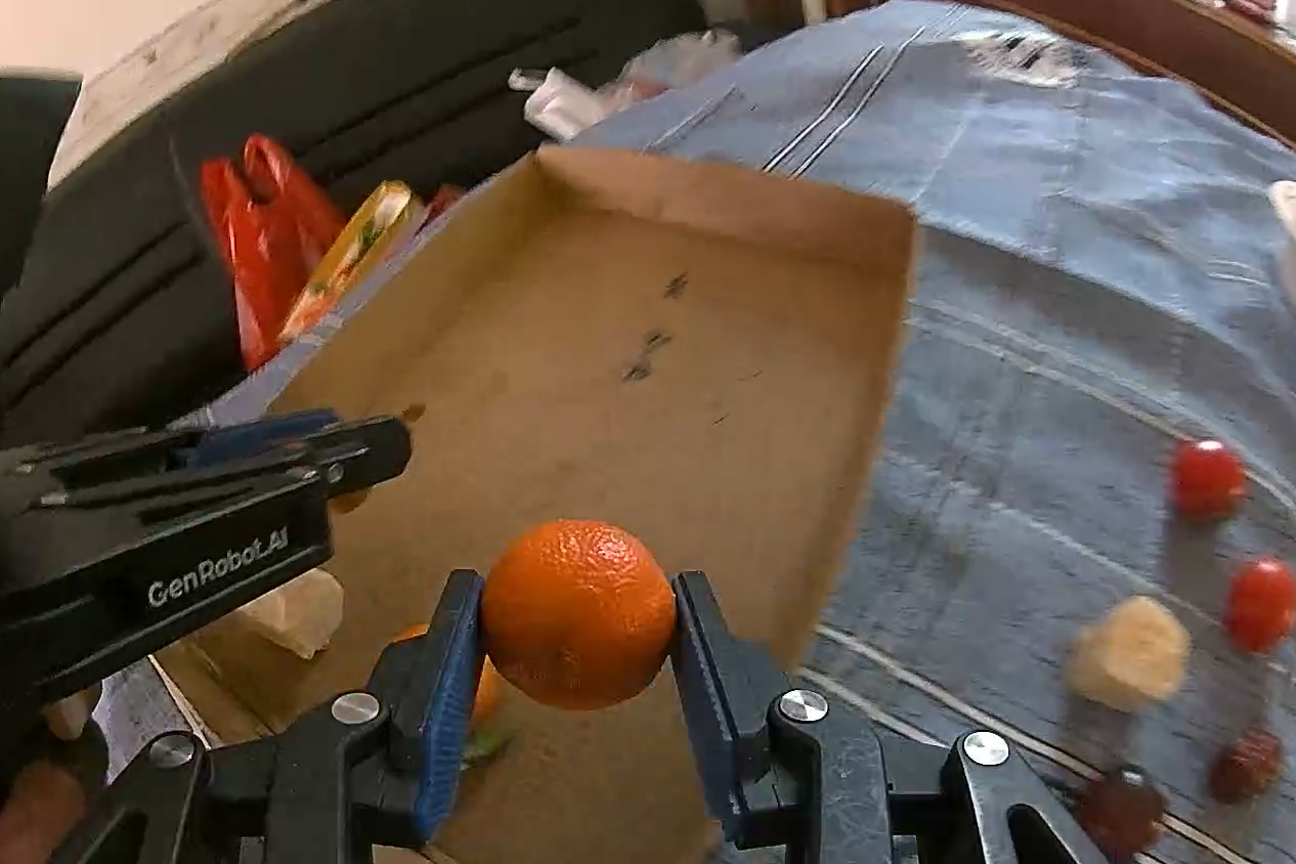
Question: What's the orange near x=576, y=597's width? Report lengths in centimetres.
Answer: ~3.4 cm

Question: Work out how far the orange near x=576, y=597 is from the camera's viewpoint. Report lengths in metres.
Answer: ~0.101 m

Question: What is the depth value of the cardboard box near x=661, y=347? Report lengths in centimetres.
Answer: ~25.5 cm

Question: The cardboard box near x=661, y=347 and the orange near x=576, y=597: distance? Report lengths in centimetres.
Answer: ~16.9 cm

